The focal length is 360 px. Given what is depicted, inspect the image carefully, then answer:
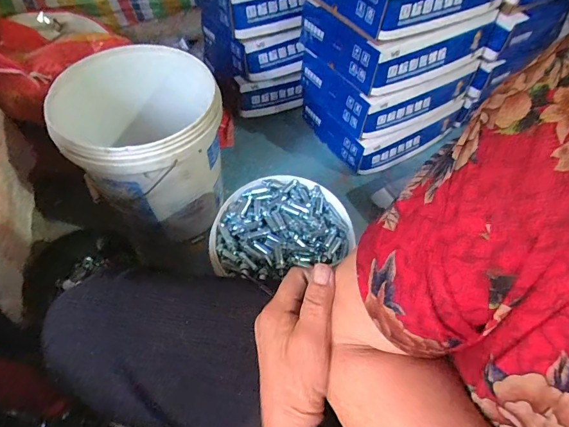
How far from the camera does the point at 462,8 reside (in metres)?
0.698

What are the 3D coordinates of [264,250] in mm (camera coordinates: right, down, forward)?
(-36, 64, 656)

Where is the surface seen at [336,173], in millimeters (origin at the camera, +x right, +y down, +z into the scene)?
(155, -121, 1060)

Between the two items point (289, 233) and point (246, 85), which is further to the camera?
point (246, 85)

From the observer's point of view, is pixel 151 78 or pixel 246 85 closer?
pixel 151 78

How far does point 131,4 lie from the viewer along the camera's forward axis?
105.9 cm

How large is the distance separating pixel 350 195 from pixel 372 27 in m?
0.472

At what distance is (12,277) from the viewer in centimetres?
62.0

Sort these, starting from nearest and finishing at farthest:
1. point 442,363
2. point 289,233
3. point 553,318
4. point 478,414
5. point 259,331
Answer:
point 553,318, point 478,414, point 442,363, point 259,331, point 289,233

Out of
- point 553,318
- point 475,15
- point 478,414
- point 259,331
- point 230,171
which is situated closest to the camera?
point 553,318

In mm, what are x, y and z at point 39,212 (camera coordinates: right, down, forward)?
(-598, -6, 905)

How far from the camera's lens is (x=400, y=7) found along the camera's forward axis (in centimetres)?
63.2

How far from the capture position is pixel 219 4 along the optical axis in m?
0.936

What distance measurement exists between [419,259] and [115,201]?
714mm

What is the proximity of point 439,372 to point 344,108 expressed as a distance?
0.788 m

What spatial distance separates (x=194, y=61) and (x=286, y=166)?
0.442m

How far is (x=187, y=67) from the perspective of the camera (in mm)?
755

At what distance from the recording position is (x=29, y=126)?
84.8cm

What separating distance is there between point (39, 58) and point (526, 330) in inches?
33.38

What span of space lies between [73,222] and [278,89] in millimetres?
674

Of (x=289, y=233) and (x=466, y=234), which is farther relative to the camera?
(x=289, y=233)

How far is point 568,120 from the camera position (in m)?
0.153

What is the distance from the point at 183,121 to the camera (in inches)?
34.47
